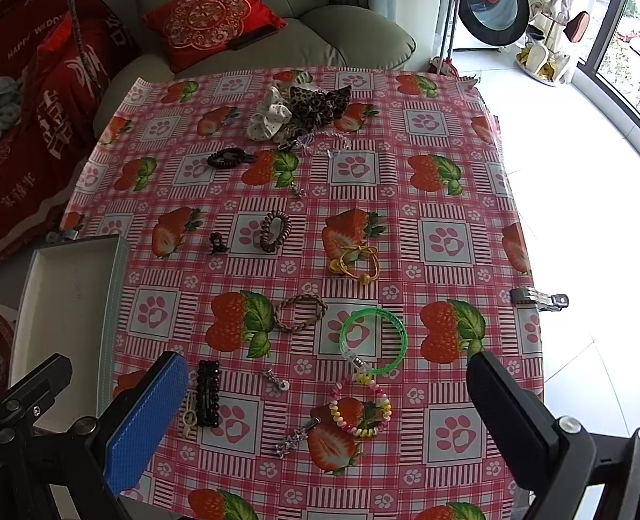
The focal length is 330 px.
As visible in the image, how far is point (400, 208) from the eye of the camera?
1.459 feet

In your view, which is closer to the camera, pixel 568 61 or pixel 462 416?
pixel 462 416

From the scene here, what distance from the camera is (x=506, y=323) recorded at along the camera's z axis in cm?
36.4

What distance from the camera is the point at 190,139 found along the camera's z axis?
54.4 centimetres

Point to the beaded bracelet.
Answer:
(361, 411)

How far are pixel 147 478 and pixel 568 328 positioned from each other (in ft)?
4.215

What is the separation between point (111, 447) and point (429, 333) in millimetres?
355

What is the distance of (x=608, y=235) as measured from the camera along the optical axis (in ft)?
3.539

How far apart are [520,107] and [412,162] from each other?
1.530 meters

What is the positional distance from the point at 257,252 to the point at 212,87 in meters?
0.441

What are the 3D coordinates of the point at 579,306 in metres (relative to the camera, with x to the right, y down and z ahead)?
(0.986, 0.177, 0.966)

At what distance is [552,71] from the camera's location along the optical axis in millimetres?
1505

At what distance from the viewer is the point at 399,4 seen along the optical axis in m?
0.962

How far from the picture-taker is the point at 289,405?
339mm

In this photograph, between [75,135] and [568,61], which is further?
[568,61]

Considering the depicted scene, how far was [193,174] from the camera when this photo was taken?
0.500 m

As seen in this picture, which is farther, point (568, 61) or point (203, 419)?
point (568, 61)

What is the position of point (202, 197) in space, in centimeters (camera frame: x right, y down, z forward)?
(-18.0, -9.4, 47.6)
